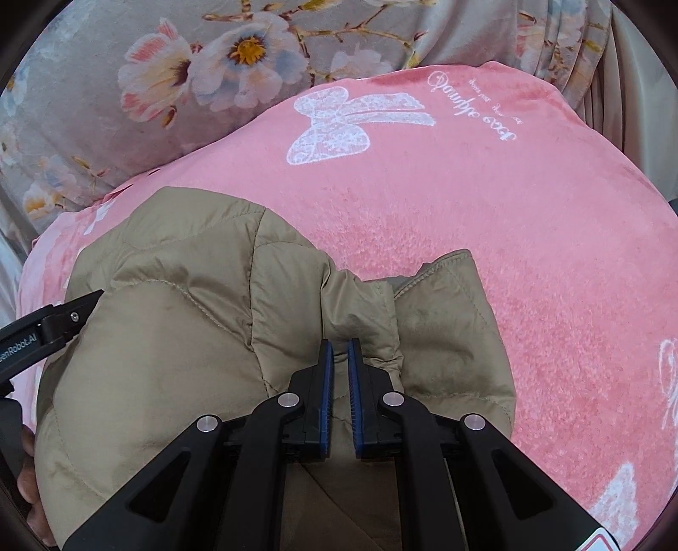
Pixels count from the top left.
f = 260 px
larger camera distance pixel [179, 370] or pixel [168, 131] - pixel [168, 131]
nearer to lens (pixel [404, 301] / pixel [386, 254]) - pixel [404, 301]
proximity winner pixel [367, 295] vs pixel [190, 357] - pixel [190, 357]
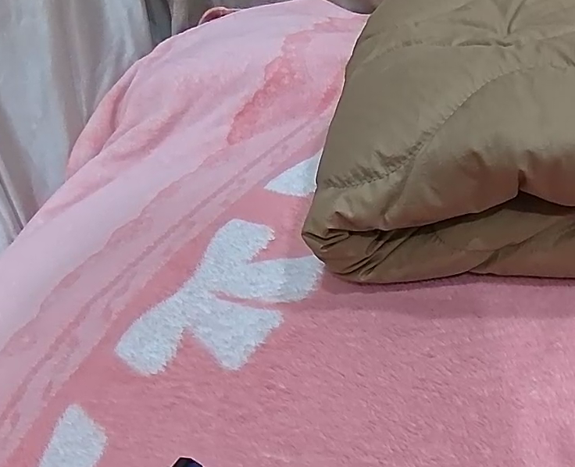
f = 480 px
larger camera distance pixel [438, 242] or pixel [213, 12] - pixel [213, 12]
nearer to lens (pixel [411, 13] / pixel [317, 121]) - pixel [411, 13]
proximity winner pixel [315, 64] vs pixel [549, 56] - pixel [549, 56]
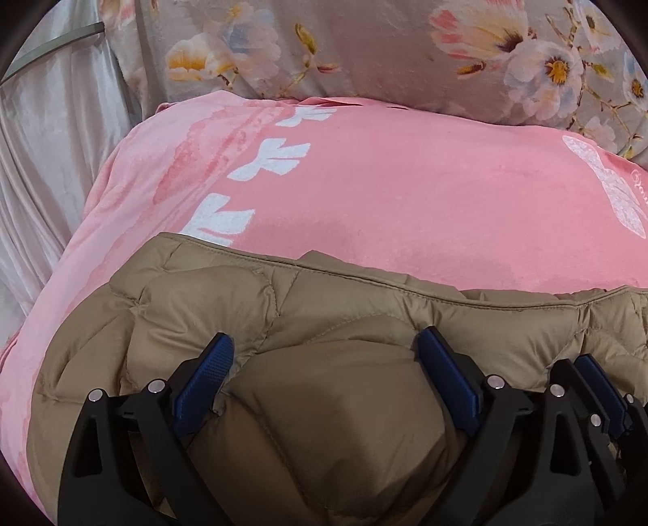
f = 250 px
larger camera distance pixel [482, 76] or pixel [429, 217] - pixel [482, 76]
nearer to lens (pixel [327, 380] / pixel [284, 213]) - pixel [327, 380]
